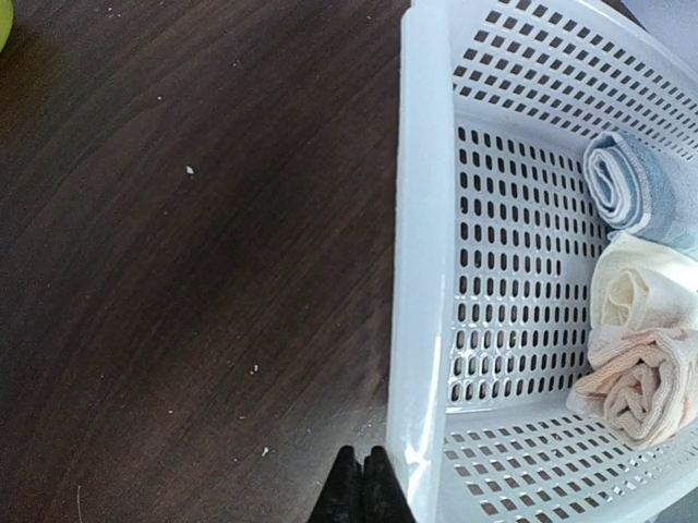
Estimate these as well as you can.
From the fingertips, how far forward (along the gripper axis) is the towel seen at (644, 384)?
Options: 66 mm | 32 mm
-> 66 mm
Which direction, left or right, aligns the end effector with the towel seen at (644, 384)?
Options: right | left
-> right
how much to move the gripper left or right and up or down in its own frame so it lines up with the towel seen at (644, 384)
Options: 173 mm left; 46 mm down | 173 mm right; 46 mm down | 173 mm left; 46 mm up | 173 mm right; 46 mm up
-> 173 mm right; 46 mm down
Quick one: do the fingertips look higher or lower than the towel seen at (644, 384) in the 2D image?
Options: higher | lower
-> lower
